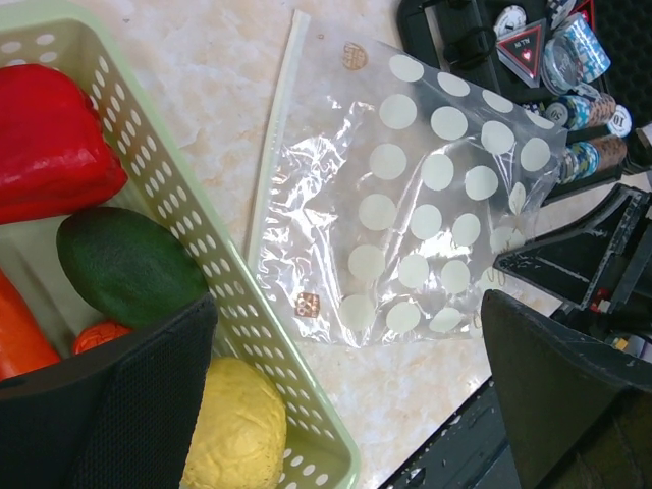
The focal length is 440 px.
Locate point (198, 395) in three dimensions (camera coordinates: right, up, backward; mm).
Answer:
(-37, -44, -131)

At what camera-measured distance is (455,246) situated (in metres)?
0.371

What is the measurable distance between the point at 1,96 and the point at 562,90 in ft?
1.582

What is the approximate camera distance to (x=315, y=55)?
0.375m

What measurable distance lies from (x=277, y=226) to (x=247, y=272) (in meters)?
0.110

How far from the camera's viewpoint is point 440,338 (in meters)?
0.405

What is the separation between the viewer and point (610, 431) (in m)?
0.072

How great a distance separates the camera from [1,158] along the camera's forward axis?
20.6 centimetres

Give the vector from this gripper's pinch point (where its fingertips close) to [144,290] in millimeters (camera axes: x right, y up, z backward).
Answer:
(-105, -5, -90)

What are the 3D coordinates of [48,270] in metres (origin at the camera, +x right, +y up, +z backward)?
(-0.159, -0.015, -0.260)

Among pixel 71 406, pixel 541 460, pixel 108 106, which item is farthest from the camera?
pixel 108 106

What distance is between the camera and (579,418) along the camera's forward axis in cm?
8.2

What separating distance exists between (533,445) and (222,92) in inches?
12.12

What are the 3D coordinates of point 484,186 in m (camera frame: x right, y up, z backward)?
(0.133, 0.048, -0.361)

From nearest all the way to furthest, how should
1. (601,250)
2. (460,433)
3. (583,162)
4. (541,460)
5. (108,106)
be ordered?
(541,460) < (108,106) < (601,250) < (460,433) < (583,162)

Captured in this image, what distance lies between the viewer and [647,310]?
1.527 feet

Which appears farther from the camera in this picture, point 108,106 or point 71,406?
point 108,106

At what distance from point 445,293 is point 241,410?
0.699ft

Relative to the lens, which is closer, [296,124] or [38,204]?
[38,204]

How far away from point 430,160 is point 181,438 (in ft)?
0.947

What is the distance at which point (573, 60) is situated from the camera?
0.461m

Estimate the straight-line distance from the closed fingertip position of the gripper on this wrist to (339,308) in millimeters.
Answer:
213

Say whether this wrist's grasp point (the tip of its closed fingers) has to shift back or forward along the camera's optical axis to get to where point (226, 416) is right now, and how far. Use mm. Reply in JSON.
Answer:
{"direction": "forward", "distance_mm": 85}

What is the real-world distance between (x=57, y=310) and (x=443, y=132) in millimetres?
294

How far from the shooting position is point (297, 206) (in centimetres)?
35.2

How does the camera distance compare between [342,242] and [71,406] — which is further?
[342,242]

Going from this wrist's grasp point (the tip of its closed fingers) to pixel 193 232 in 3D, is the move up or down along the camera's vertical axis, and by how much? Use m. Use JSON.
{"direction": "up", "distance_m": 0.026}
